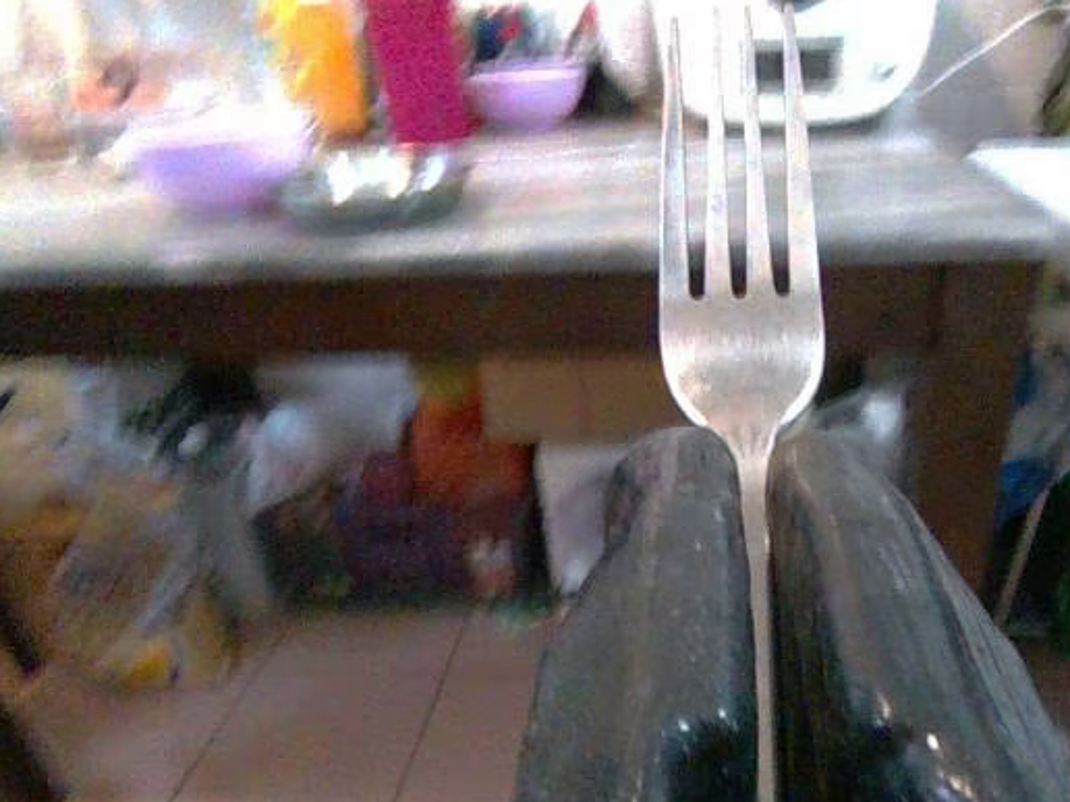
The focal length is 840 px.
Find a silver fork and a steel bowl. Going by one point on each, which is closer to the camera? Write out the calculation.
Silver fork: at (741, 355), depth ≈ 11.7 cm
Steel bowl: at (434, 177), depth ≈ 66.4 cm
Compare the depths: 11.7 < 66.4
Answer: silver fork
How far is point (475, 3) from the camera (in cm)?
109.1
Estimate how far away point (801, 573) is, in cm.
7.2
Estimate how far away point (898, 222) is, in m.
0.548
